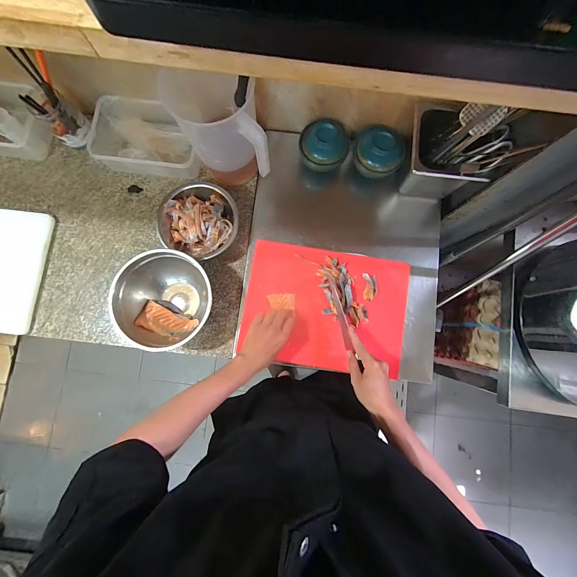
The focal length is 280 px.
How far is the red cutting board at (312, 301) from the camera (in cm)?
65.8
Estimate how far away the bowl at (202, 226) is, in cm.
65.0
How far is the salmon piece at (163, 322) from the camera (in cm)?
64.3
